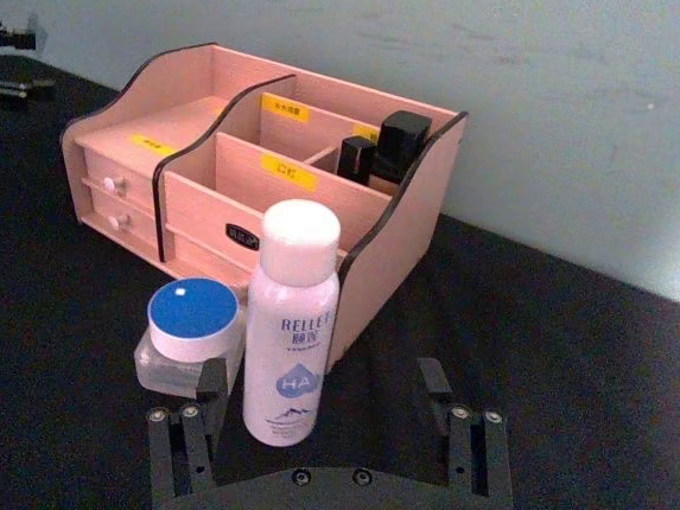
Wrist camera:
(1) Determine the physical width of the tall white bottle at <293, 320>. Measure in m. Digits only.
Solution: 0.04
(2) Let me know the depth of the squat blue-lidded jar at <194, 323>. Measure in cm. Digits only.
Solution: 27
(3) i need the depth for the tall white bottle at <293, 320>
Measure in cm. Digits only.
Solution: 21
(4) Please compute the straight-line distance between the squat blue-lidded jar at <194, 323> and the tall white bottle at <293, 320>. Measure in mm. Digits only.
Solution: 83
